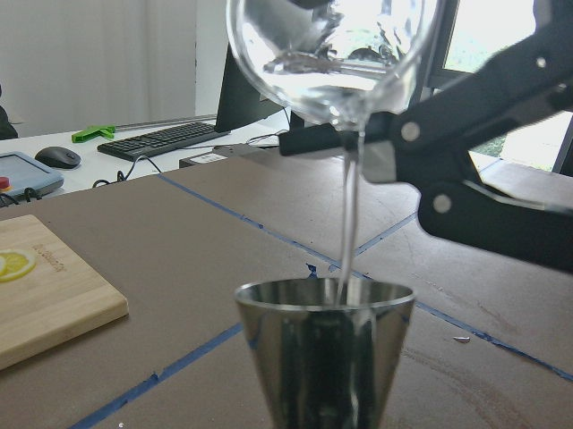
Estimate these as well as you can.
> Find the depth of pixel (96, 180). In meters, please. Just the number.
0.95
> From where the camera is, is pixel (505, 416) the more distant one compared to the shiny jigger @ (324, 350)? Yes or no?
yes
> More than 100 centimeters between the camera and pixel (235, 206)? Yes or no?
no
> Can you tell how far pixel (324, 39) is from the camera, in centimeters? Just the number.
11
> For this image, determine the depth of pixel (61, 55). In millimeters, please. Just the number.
2326
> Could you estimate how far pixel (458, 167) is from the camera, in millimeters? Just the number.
107
